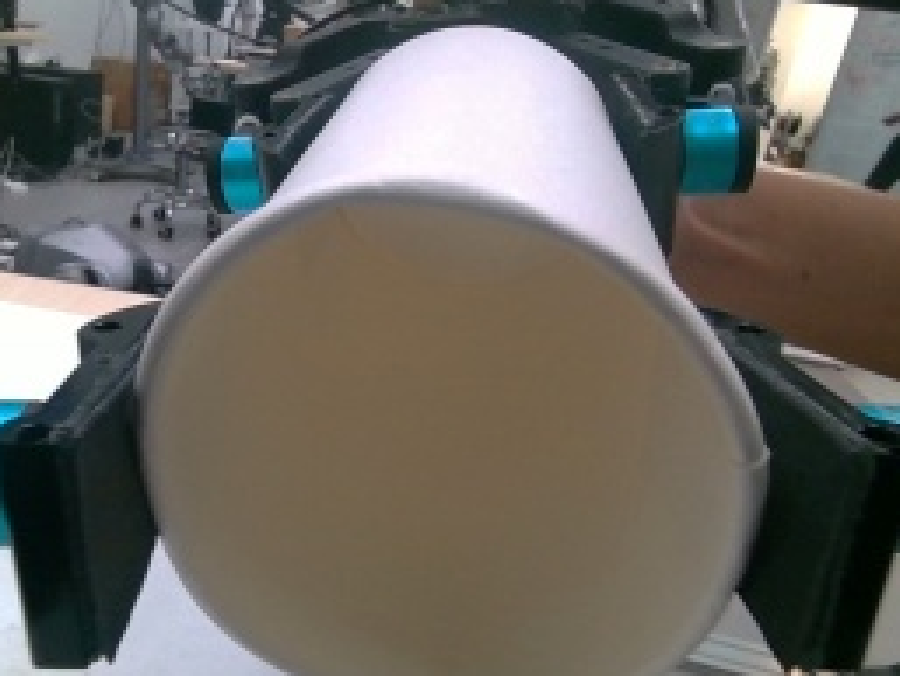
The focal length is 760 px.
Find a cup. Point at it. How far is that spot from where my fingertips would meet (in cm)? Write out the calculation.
Where the fingertips would meet: at (415, 397), depth: about 11.4 cm
Cup: at (450, 453), depth: about 8.4 cm
Ahead = object depth - fingertip depth = 8.4 - 11.4 = -3.0 cm
Right of the fingertips: about 0.1 cm
Down from the fingertips: about 0.4 cm
Total distance = sqrt(ahead^2 + right^2 + down^2) = sqrt((-3.0)^2 + 0.1^2 + 0.4^2) = 3.0 cm
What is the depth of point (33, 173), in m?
3.485
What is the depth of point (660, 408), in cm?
7.7
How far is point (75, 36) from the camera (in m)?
3.745
